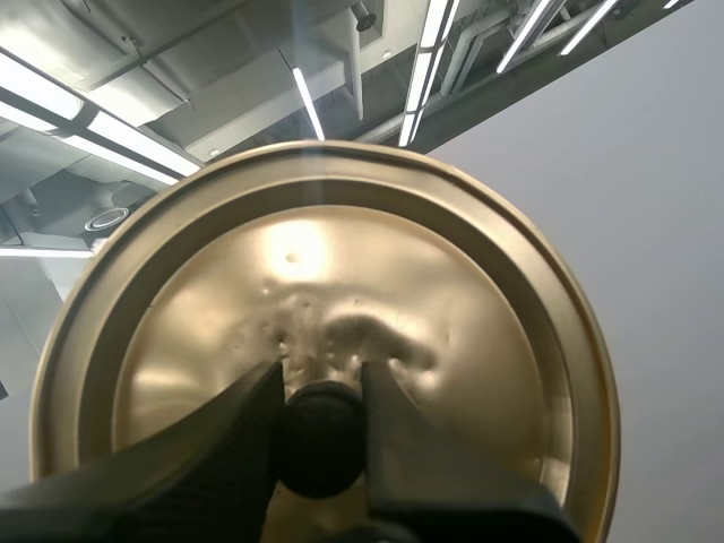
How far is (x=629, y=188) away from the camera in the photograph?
0.411 m

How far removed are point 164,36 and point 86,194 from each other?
135.3 centimetres

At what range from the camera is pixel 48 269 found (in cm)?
273.9

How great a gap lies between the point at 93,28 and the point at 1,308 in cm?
183.4

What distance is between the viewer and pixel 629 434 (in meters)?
0.410

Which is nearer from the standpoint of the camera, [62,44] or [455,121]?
[62,44]

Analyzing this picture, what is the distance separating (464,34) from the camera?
2.991 meters

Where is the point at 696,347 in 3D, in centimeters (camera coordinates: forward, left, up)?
(40.9, -30.7, -7.7)

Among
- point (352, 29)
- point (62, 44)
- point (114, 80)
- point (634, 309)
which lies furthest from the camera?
point (352, 29)

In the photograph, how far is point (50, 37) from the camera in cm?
190.8

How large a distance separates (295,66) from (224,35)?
1.746 feet

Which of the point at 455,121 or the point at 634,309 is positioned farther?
the point at 455,121

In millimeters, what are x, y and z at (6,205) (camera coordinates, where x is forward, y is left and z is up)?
(2724, 2251, 373)

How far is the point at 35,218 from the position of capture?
2810mm

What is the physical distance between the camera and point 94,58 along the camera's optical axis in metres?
2.082

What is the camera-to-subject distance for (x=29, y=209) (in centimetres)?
281.8

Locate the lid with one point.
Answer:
[453, 328]

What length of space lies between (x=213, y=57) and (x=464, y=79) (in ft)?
6.535
